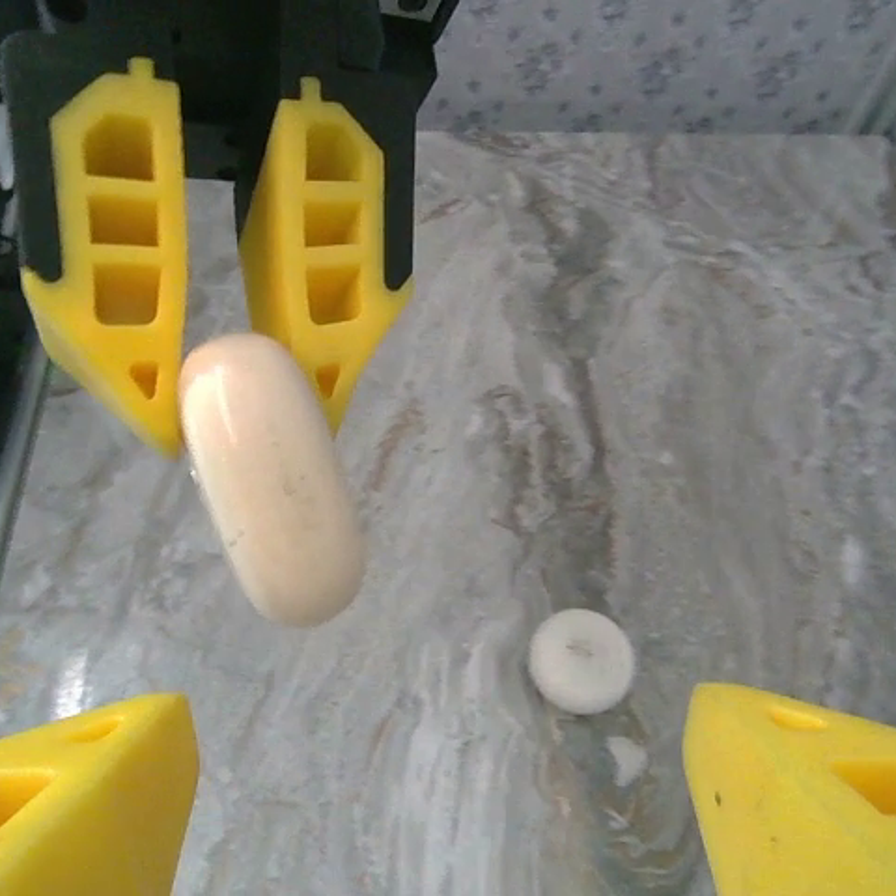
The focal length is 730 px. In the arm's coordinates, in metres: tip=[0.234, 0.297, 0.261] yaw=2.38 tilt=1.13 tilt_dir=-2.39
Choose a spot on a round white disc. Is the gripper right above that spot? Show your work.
Round white disc: at (583, 658)
Going straight down, the gripper lands: below the image
Error right in the image ≈ 0.093 m
Error up in the image ≈ 0.102 m
Image right, in the arm's axes = (cos(yaw), sin(yaw)) = (cos(2.38), sin(2.38)) = (-0.724, 0.690)
Image up, in the arm's axes = (-sin(yaw), cos(yaw)) = (-0.690, -0.724)
Move = error right × image right + error up × image up = 0.093 × (-0.724, 0.690) + 0.102 × (-0.690, -0.724) = (-0.138, -0.010) m
Goal = tip + move = (0.234, 0.297) + (-0.138, -0.010) = (0.096, 0.287) m
Length of the move = √((-0.138)² + (-0.010)²) = 0.138 m
Lined up (within 0.02 m)? 0.138 ≥ 0.02, so no
